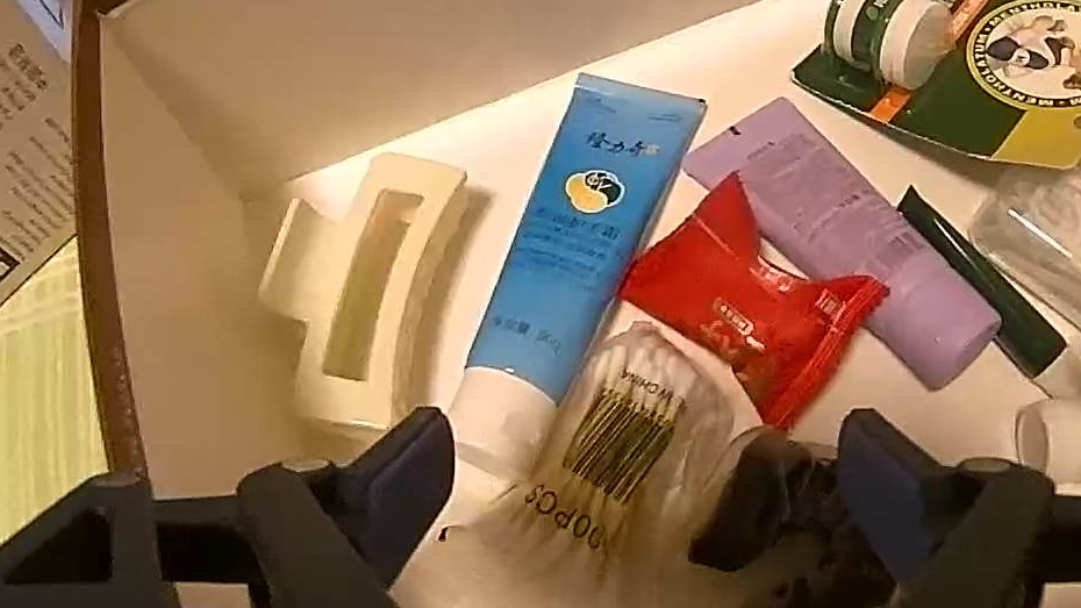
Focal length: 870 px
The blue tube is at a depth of 11.2 inches.
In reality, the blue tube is 1.3 inches wide.
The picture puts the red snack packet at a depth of 9.2 inches.
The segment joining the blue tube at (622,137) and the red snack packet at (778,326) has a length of 3.4 inches.
